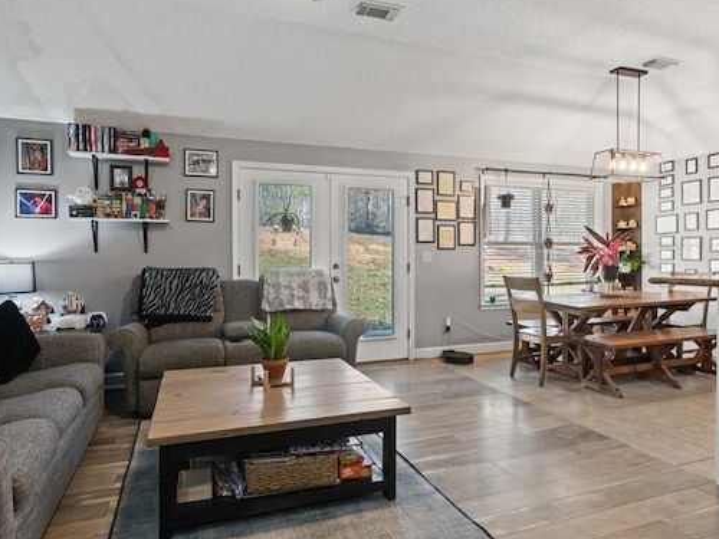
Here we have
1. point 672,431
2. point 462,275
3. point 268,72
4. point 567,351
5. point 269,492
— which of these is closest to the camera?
point 269,492

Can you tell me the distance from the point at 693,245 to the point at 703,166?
0.89 m

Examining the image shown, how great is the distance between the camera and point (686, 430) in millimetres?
3121

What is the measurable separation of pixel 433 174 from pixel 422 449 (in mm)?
3284

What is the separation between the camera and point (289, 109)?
430 cm

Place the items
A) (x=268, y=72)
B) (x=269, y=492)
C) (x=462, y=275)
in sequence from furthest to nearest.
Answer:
(x=462, y=275), (x=268, y=72), (x=269, y=492)

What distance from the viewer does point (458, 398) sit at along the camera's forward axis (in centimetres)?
381

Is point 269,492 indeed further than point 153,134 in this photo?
No

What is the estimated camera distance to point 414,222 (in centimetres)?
522

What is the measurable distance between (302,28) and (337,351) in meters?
2.44

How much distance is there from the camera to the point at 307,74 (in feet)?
13.0

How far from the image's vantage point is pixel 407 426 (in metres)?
3.19

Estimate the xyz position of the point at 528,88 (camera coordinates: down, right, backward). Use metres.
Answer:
(-1.68, 1.57, -4.48)

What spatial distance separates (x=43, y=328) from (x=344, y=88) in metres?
2.97

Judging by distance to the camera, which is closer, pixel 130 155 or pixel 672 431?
pixel 672 431

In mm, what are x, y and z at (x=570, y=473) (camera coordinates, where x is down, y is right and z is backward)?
(1070, 1104, -2509)

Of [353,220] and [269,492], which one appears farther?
[353,220]

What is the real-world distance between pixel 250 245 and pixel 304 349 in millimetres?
1357

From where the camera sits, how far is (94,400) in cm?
288

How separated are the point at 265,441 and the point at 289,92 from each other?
3052mm

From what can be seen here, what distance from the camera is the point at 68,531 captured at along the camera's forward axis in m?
2.01

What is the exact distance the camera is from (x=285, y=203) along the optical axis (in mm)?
4706

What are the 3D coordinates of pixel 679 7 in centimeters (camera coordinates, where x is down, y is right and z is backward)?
(-166, 203, -305)
